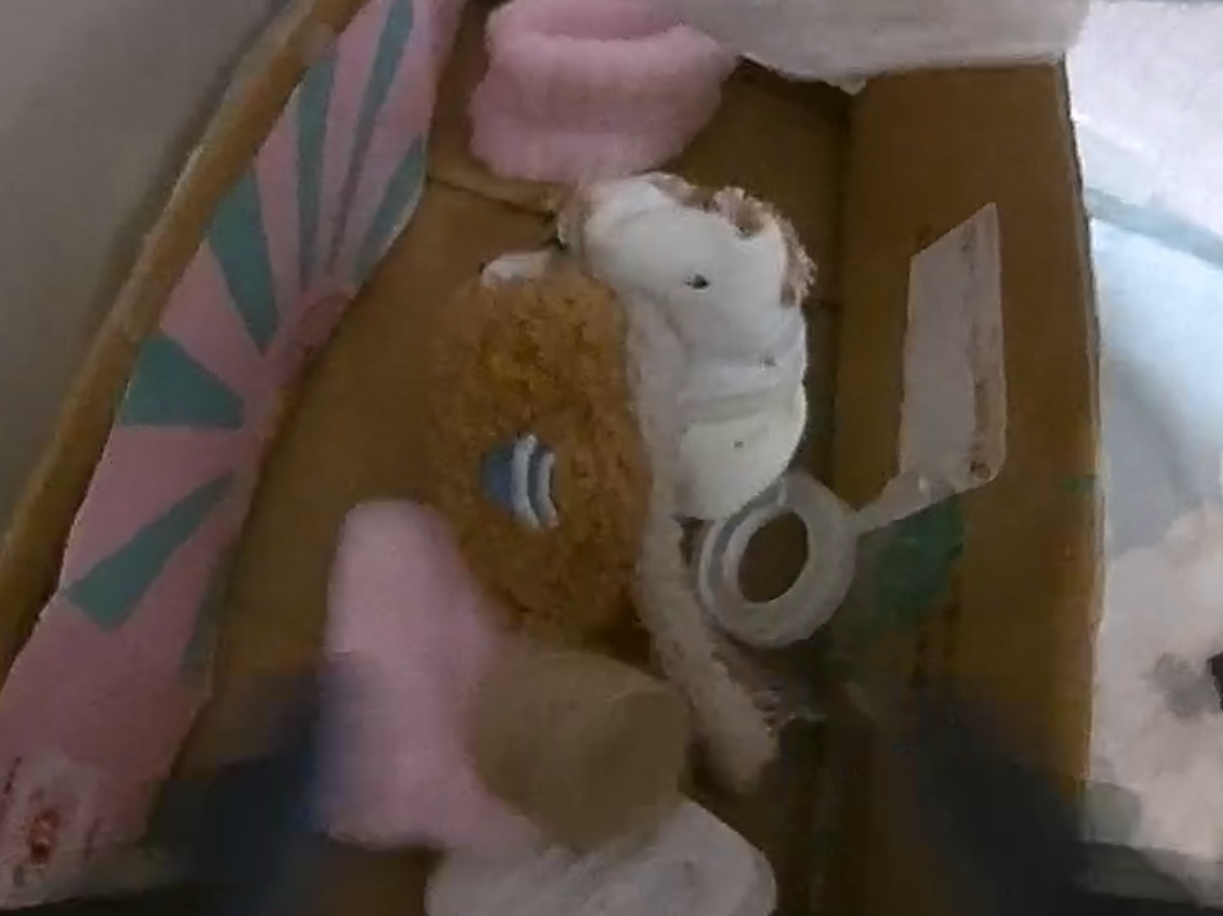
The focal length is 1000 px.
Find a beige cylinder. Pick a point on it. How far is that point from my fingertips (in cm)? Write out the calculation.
Where the fingertips would meet: at (633, 706), depth ≈ 13.1 cm
Beige cylinder: at (572, 736), depth ≈ 18.9 cm
Forward = object depth - fingertip depth = 18.9 - 13.1 = 5.8 cm
Right of the fingertips ≈ -1.2 cm
Down from the fingertips ≈ 2.2 cm
Total distance = sqrt(forward^2 + right^2 + down^2) = sqrt(5.8^2 + (-1.2)^2 + 2.2^2) = 6.3 cm
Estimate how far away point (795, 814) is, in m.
0.236
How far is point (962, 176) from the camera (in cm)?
25.1
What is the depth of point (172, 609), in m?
0.196
